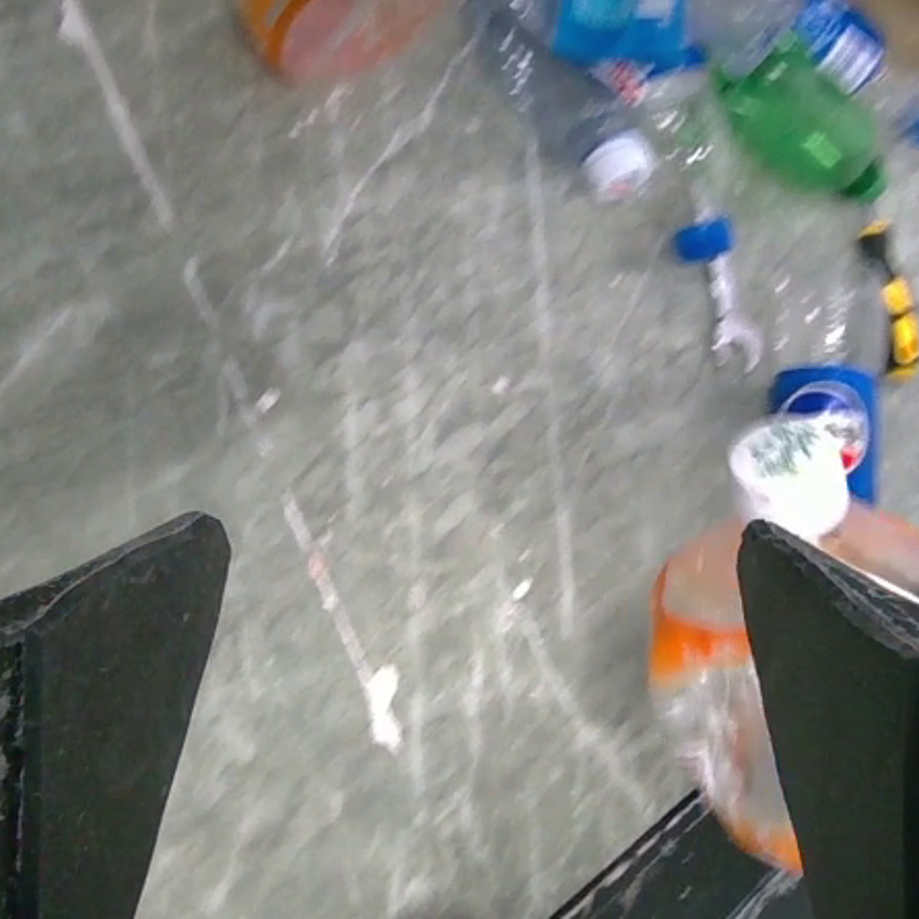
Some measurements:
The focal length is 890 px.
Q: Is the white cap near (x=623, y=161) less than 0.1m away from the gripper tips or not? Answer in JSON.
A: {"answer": false}
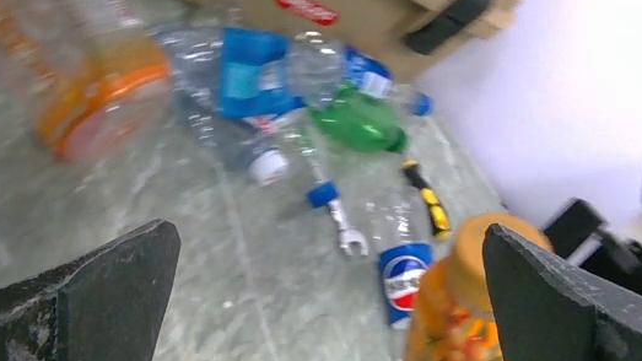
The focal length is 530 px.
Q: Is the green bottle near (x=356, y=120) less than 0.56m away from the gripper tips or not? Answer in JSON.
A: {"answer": true}
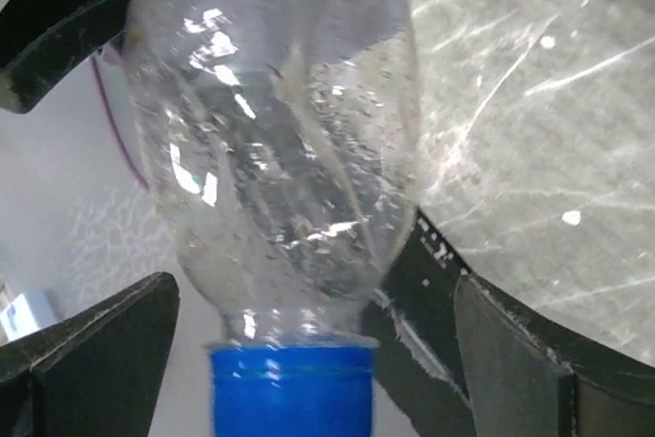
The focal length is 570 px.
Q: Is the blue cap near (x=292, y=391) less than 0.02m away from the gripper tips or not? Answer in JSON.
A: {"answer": false}
